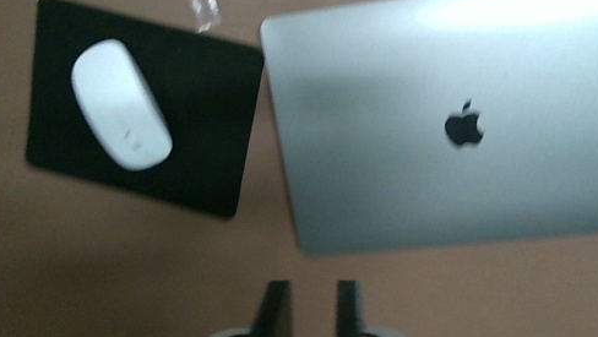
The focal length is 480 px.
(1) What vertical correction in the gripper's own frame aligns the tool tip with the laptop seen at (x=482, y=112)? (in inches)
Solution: 2.2in up
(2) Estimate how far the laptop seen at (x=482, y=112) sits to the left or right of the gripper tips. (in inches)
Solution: 4.8in to the right
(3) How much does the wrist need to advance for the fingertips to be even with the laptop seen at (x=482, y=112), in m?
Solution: 0.223m
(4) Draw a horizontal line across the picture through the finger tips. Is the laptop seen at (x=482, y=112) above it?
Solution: yes
